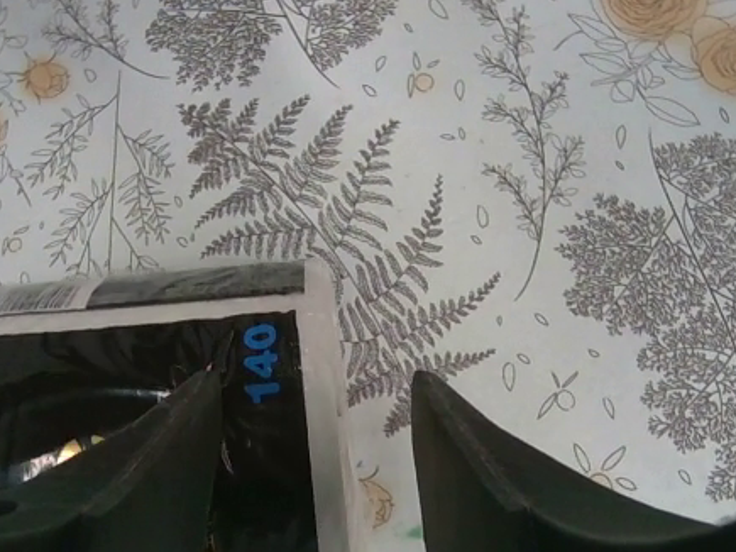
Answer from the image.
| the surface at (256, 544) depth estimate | 14.7 centimetres |
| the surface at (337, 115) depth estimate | 26.5 centimetres |
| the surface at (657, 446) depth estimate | 23.2 centimetres |
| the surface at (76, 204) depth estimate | 26.6 centimetres |
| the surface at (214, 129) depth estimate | 26.8 centimetres |
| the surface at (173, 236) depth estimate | 26.0 centimetres |
